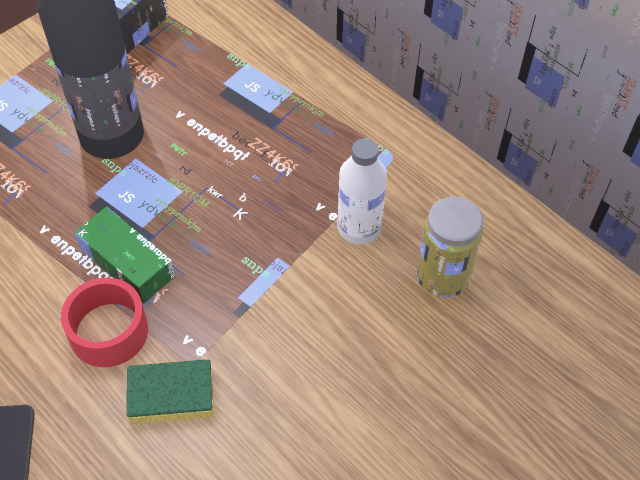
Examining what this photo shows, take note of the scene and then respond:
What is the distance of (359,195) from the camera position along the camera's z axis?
110.1 centimetres

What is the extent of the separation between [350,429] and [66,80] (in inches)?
21.21

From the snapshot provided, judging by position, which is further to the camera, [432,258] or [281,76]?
[281,76]

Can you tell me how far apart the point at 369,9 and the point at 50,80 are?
567mm

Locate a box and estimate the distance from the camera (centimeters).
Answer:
(125,253), 112.9 centimeters

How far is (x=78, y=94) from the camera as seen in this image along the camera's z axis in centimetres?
115.6

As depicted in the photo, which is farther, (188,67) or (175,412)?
(188,67)

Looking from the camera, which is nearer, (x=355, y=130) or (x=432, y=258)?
(x=432, y=258)

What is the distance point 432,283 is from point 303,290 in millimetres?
157

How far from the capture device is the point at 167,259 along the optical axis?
112.5cm

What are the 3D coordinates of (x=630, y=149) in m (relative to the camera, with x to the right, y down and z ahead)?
(0.441, -0.129, 1.337)

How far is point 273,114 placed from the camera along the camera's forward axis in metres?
1.304

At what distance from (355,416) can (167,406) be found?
0.210m

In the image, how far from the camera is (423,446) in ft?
3.411

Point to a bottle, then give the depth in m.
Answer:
[361, 194], 1.099 m

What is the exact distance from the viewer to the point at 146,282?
1.110 meters

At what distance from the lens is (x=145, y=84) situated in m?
1.333

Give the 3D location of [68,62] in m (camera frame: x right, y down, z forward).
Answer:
(-0.297, -0.209, 1.111)

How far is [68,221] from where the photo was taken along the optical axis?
120.2 cm
